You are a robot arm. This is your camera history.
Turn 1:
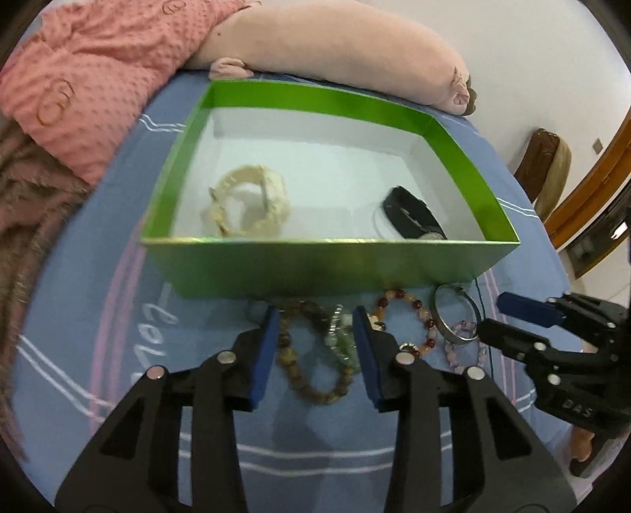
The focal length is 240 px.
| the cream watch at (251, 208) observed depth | 20 centimeters |
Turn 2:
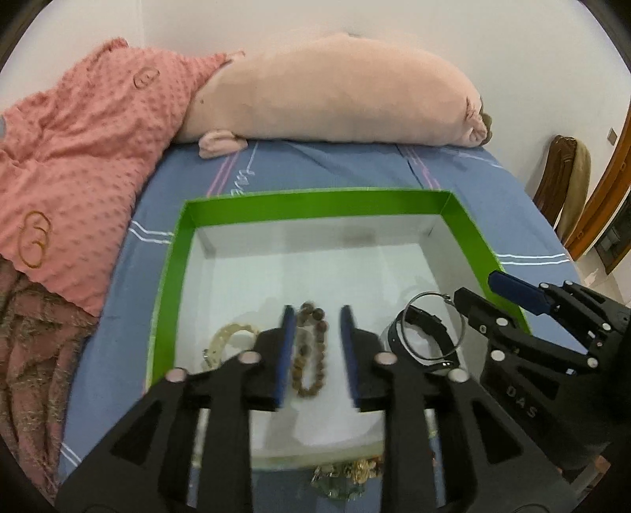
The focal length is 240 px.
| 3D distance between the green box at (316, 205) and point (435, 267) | 15 centimeters |
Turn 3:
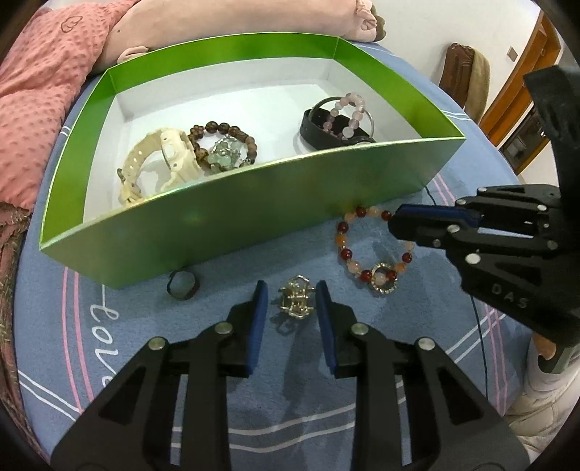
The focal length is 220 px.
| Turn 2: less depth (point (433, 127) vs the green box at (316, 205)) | the green box at (316, 205) |
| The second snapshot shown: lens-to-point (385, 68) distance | 32 centimeters |
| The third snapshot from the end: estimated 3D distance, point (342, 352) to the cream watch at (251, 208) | 14 centimeters |
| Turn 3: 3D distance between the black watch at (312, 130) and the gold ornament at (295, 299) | 13 centimeters |
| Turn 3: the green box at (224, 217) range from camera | 10 centimeters |
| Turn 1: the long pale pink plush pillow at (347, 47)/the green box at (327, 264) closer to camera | the green box |
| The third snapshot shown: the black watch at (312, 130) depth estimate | 17 centimeters |
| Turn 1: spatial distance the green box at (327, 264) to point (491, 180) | 43 centimeters |
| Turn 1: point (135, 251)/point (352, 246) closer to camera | point (352, 246) |
